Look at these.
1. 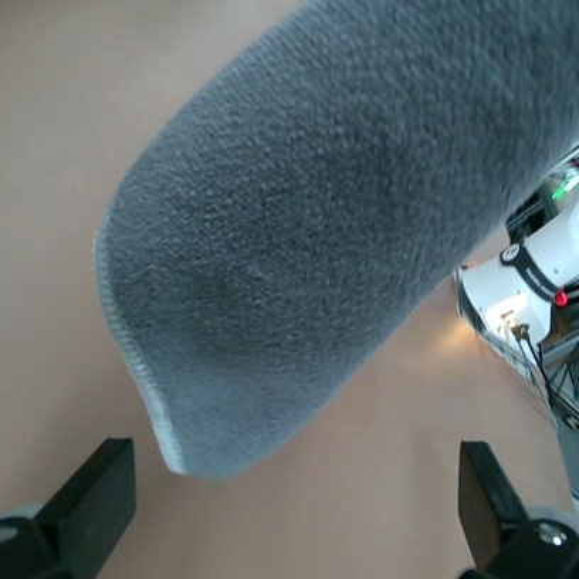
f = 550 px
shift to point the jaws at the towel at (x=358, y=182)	Right: 0.017 m / up: 0.080 m
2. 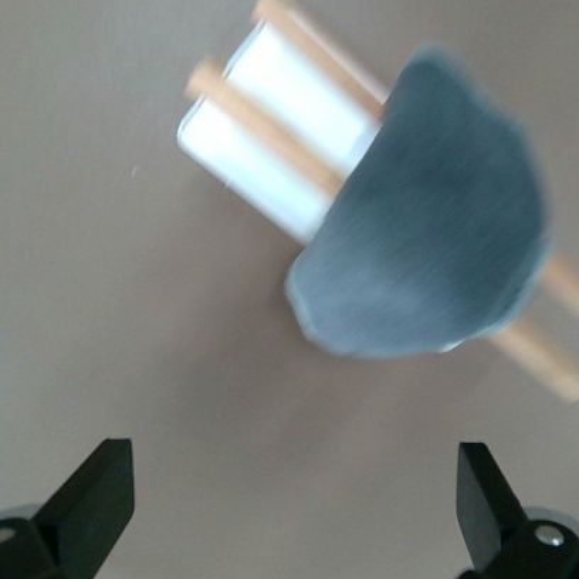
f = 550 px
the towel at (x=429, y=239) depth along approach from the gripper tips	0.045 m
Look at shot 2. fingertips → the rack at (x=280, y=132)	0.170 m
